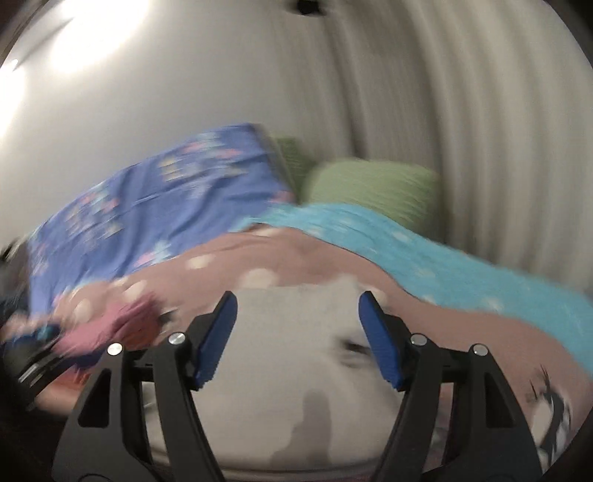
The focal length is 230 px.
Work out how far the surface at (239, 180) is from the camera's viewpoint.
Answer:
Maybe 35.2 inches.
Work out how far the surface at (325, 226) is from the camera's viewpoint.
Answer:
Maybe 20.0 inches.
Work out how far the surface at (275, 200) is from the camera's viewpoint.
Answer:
Maybe 34.3 inches.
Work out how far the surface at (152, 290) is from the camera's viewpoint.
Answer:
Maybe 16.5 inches.
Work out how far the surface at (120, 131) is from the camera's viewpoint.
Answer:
Maybe 34.0 inches.
